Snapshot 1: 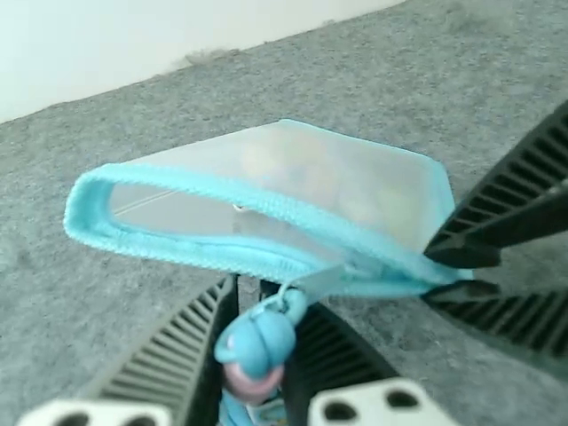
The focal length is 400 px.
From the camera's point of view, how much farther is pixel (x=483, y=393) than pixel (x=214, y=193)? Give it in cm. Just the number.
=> 6.0
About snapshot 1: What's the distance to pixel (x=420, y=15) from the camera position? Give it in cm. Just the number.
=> 43.8
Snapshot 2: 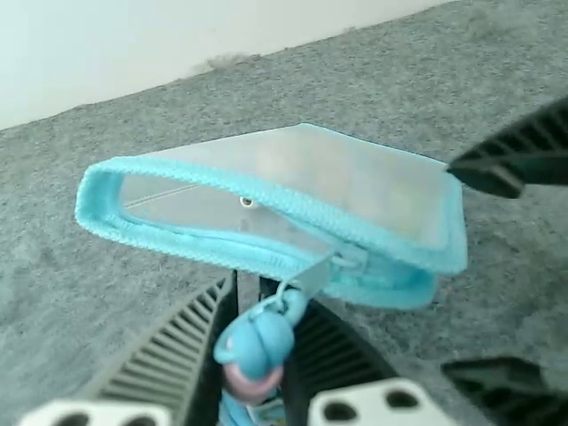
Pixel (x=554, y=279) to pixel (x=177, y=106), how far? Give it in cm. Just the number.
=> 34.4
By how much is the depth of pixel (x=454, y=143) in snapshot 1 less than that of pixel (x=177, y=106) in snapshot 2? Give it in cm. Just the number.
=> 9.9
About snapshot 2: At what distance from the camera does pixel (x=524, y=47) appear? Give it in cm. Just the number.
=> 37.4
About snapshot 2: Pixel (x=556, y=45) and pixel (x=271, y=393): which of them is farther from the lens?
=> pixel (x=556, y=45)
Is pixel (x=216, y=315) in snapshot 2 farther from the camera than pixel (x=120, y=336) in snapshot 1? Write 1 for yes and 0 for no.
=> 0
